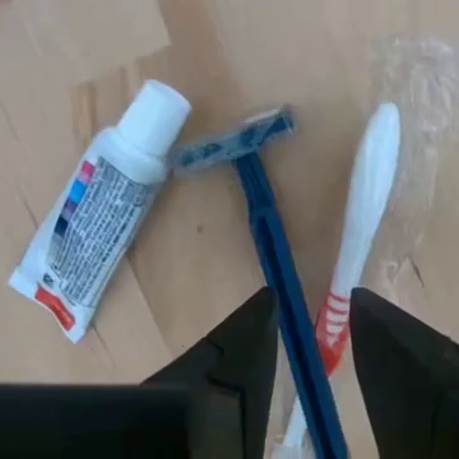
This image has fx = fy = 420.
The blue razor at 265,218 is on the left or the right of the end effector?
I'd say left.
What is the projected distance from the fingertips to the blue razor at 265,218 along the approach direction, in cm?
About 3.2 centimetres.
